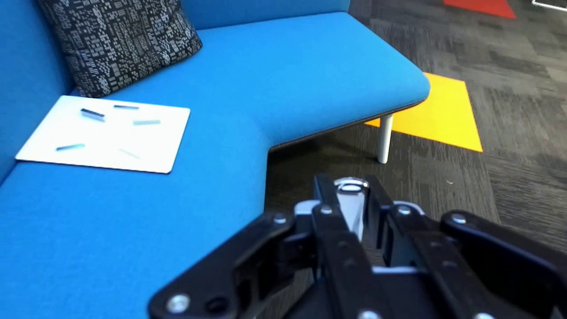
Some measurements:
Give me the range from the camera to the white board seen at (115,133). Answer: ~69.3cm
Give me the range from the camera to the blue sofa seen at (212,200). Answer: ~63.9cm
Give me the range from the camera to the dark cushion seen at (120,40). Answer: ~75.5cm
